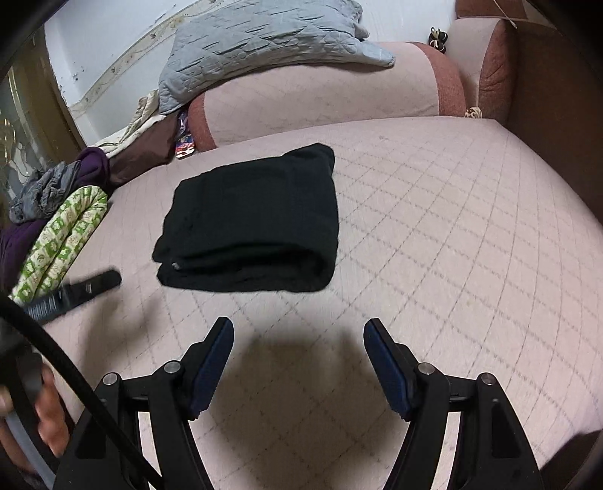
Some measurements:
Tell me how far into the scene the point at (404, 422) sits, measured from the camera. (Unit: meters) Close to 0.104 m.
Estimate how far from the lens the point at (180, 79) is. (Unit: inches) Approximately 17.7 in.
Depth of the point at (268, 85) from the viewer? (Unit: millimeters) It's 464 mm away.
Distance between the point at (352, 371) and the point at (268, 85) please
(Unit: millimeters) I get 621 mm.
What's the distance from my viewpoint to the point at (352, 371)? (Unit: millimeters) That's 137 mm.
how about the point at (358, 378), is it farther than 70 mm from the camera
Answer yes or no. yes
